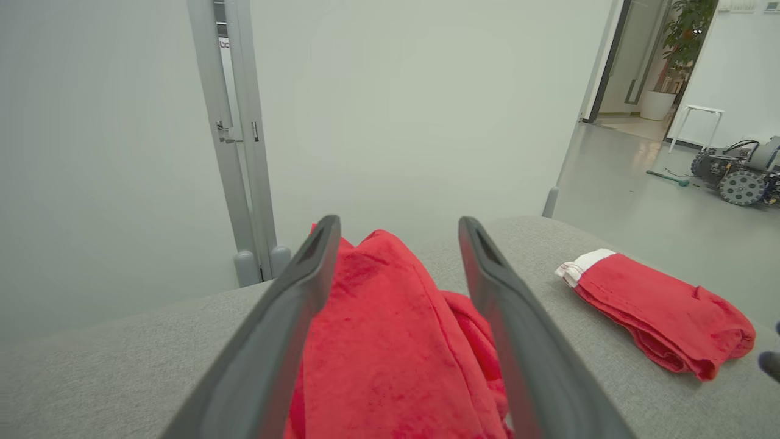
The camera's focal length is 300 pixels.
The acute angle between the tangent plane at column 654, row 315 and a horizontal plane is 15°.
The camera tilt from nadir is 63°.
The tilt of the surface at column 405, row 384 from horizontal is 32°.
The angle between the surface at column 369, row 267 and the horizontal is 50°.
